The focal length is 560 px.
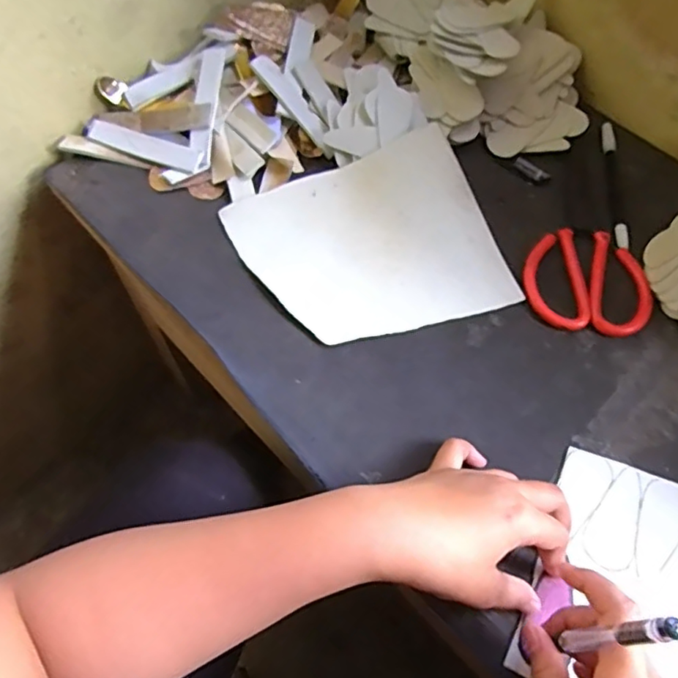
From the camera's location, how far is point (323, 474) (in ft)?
1.201

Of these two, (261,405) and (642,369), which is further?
(642,369)

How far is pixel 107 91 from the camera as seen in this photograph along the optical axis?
48.2cm

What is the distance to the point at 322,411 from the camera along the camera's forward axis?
15.01 inches

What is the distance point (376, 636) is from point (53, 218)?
2.117 feet

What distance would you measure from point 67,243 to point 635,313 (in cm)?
53.7

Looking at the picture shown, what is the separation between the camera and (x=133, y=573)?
29.1 centimetres

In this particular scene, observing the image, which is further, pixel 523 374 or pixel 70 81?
pixel 70 81

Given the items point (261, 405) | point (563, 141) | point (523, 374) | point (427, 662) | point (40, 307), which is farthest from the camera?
point (427, 662)

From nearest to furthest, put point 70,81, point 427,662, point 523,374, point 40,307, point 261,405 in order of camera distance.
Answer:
point 261,405 < point 523,374 < point 70,81 < point 40,307 < point 427,662

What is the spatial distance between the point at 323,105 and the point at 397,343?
0.239 m

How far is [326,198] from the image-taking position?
1.550 ft

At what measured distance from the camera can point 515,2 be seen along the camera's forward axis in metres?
0.509

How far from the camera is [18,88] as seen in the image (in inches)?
17.33

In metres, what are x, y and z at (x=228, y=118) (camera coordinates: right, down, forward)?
(-0.095, -0.190, 0.484)

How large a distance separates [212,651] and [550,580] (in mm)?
208

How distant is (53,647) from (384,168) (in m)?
0.404

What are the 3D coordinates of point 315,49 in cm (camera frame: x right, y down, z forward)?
(-2.2, -26.9, 52.1)

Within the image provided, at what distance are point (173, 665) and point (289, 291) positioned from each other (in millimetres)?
249

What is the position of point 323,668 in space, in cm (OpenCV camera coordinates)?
(-2.1, 43.3, 73.7)

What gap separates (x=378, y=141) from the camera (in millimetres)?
486

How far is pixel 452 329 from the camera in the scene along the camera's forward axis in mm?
429
